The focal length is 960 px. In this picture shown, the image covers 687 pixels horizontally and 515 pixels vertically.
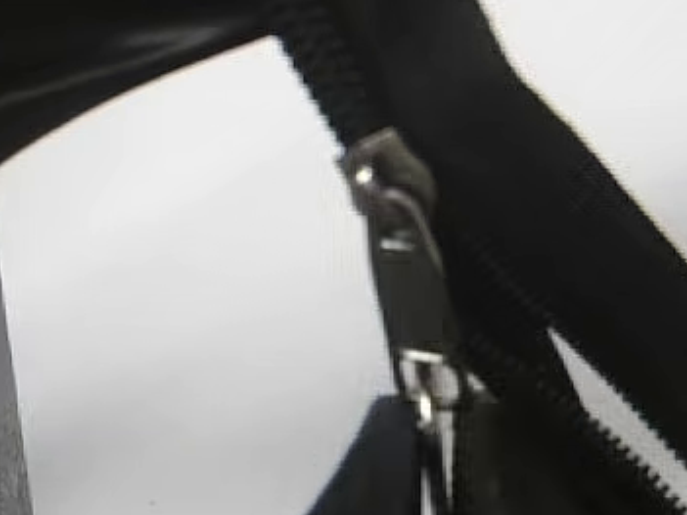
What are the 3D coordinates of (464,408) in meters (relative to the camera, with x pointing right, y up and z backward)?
(0.014, -0.017, -0.110)

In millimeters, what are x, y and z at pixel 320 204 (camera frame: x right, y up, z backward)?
(-10, 23, -424)

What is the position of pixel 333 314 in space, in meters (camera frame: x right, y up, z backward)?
(-0.004, -0.023, -0.388)

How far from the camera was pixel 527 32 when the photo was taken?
413 mm

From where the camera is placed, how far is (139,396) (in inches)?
16.49

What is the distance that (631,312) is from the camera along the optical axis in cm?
10.8

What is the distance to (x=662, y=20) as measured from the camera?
38.0 cm

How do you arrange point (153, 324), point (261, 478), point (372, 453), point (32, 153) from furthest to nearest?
1. point (32, 153)
2. point (153, 324)
3. point (261, 478)
4. point (372, 453)

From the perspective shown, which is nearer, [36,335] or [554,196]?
[554,196]

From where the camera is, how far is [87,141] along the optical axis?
1.756 ft

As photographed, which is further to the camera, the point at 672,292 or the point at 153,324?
the point at 153,324

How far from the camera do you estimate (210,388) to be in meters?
0.401

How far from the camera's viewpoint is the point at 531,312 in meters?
0.111

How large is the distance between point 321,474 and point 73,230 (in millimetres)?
217

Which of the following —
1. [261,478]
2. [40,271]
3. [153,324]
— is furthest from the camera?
[40,271]

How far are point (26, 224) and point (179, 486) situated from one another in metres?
0.204

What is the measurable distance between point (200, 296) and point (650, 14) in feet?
0.740

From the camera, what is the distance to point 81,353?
0.451 m

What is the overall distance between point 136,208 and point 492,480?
0.411 meters

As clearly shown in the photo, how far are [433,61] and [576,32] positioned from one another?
31.6 cm

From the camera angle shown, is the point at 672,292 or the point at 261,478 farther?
the point at 261,478

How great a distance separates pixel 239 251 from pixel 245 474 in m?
0.107

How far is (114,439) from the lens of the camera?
1.354 ft
